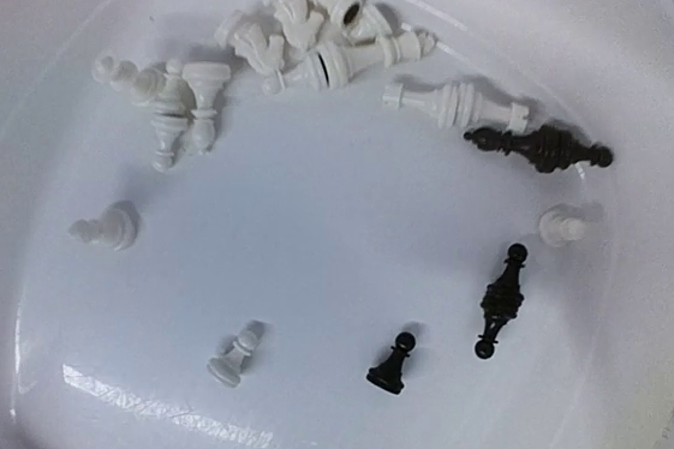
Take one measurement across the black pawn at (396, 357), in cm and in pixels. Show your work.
True size ~ 2.5 cm
Edge pixels: (381, 388), (409, 333)
Size in the image = sqrt((409 - 381)**2 + (388 - 333)**2) = 62 px
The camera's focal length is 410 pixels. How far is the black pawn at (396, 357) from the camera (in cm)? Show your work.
Distance = focal length * true size / size in the image = 410 * 2.5 / 62 = 16.5 cm
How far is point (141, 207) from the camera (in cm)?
16.3
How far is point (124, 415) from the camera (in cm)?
18.0
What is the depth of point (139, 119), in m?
0.157
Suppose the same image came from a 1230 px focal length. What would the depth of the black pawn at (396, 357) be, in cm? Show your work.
Distance = focal length * true size / size in the image = 1230 * 2.5 / 62 = 49.6 cm
